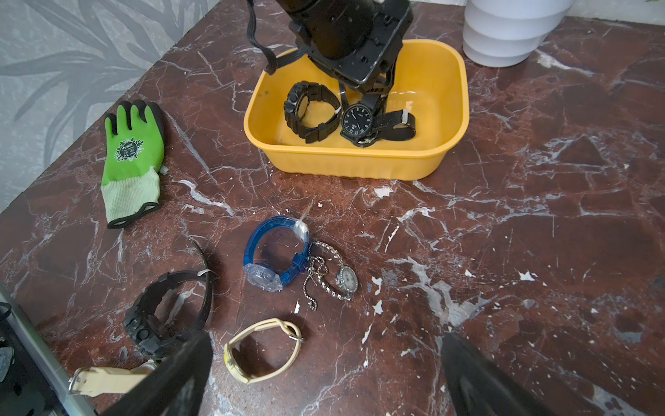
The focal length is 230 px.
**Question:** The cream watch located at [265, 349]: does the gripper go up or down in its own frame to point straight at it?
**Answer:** down

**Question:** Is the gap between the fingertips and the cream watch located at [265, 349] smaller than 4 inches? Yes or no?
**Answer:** no

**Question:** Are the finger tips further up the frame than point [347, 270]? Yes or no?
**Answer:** no

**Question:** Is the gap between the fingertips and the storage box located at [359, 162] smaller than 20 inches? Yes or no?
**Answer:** yes

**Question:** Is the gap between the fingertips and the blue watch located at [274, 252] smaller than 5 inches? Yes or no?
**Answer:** no

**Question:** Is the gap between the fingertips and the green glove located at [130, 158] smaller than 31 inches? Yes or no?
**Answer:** yes

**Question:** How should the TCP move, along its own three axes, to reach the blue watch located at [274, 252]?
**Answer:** left 2.4 inches / down 3.1 inches / forward 6.4 inches

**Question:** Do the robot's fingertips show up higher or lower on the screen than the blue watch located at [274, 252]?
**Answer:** lower

